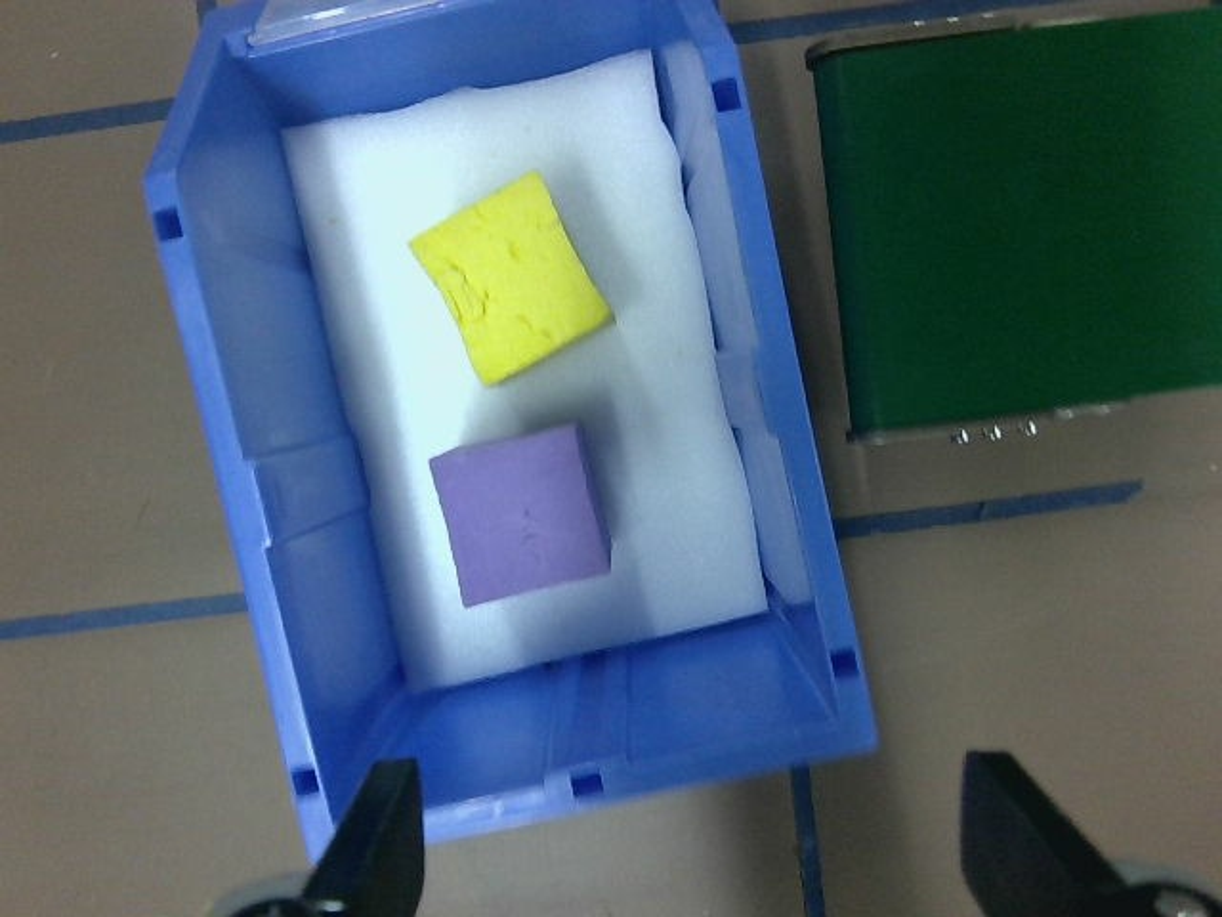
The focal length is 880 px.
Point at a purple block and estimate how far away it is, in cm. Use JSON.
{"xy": [518, 514], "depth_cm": 34.0}
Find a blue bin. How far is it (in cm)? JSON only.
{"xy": [230, 383], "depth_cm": 29.7}
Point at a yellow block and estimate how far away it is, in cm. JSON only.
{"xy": [510, 277], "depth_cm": 33.7}
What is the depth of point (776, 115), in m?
0.416
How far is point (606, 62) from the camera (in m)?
0.389
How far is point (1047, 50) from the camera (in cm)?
34.9
